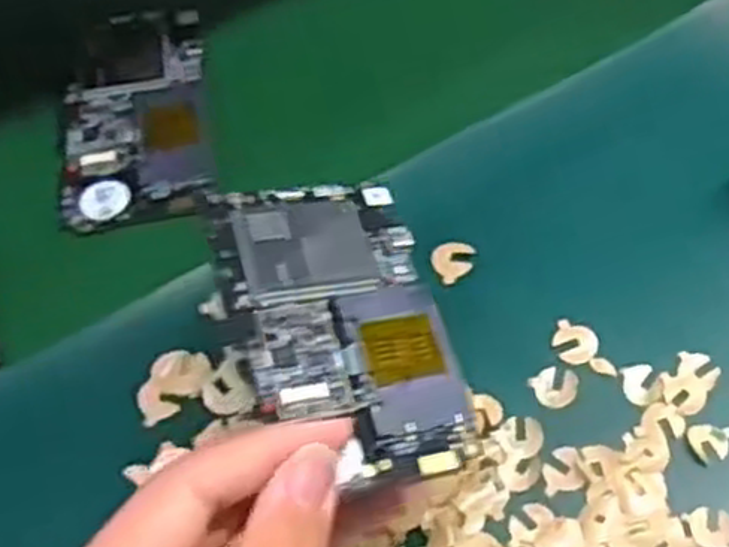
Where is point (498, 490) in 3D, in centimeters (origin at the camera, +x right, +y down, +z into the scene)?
(5.2, 8.4, 38.3)

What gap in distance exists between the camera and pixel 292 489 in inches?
11.29

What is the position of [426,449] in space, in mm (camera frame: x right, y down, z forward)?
(20, 55, 316)

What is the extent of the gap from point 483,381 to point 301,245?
97 millimetres

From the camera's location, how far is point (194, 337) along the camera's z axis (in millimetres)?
430

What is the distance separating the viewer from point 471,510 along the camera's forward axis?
0.38 meters

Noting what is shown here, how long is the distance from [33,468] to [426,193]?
18.7 centimetres

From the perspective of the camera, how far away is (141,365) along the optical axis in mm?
428

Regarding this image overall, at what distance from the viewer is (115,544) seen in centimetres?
27.5

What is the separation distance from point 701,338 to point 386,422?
15.9cm

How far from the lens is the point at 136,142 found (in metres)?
0.50

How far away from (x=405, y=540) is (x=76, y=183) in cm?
22.8

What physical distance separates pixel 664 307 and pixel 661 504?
0.290 feet

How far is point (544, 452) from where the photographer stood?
1.275 feet

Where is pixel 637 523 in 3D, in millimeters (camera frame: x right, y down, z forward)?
(103, 95, 366)

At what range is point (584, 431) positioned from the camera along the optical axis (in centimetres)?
39.0

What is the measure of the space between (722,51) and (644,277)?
13.3 cm

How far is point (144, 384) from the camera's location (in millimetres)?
425

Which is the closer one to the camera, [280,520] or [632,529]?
[280,520]
